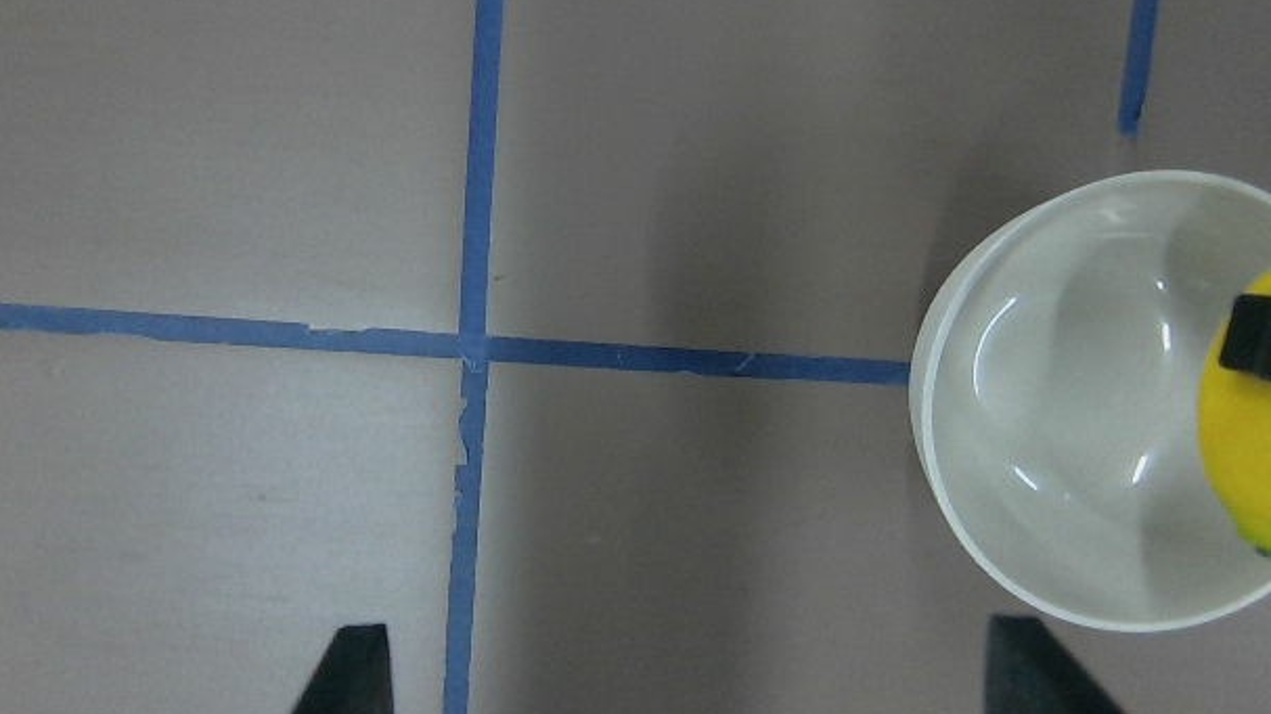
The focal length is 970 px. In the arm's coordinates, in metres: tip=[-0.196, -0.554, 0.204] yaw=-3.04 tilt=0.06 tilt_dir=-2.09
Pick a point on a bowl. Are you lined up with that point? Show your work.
Bowl: pixel (1064, 340)
Going straight down, the gripper lands at: (622, 407)
Error right in the image ≈ 0.172 m
Error up in the image ≈ 0.022 m
Image right, in the arm's axes = (cos(yaw), sin(yaw)) = (cos(-3.04), sin(-3.04)) = (-0.995, -0.101)
Image up, in the arm's axes = (-sin(yaw), cos(yaw)) = (0.101, -0.995)
Move = error right × image right + error up × image up = 0.172 × (-0.995, -0.101) + 0.022 × (0.101, -0.995) = (-0.169, -0.039) m
Target = tip + move = (-0.196, -0.554) + (-0.169, -0.039) = (-0.365, -0.593) m
Distance to move = √((-0.169)² + (-0.039)²) = 0.173 m
Lined up (within 0.02 m)? 0.173 ≥ 0.02, so no
